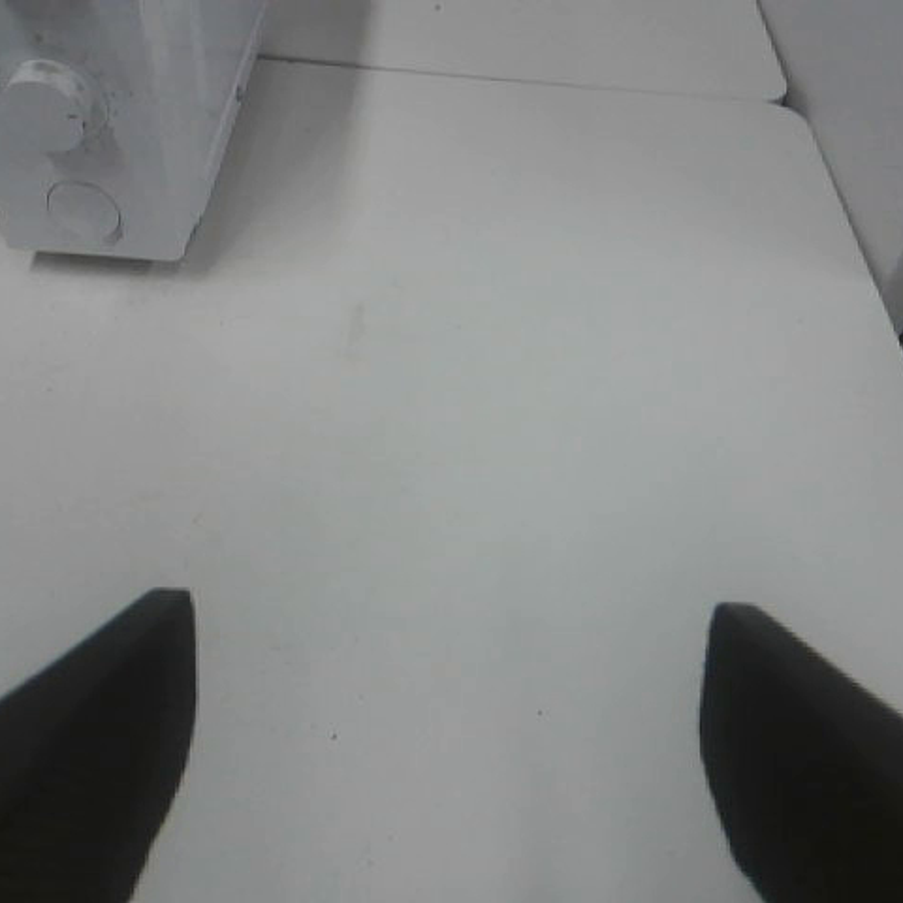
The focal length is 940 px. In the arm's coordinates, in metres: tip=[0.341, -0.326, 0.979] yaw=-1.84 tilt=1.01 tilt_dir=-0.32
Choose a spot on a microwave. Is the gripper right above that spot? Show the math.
Microwave: at (78, 117)
Spot straight below the gripper: below the image
Gap right in the image ≈ -0.155 m
Gap up in the image ≈ 0.318 m
Image right, in the arm's axes = (cos(yaw), sin(yaw)) = (cos(-1.84), sin(-1.84)) = (-0.266, -0.964)
Image up, in the arm's axes = (-sin(yaw), cos(yaw)) = (0.964, -0.266)
Move = gap right * image right + gap up * image up = -0.155 * (-0.266, -0.964) + 0.318 * (0.964, -0.266) = (0.348, 0.065) m
Goal = tip + move = (0.341, -0.326) + (0.348, 0.065) = (0.689, -0.261) m
Length of the move = sqrt(0.348^2 + 0.065^2) = 0.354 m
Lined up (within 0.02 m)? 0.354 >= 0.02, so no
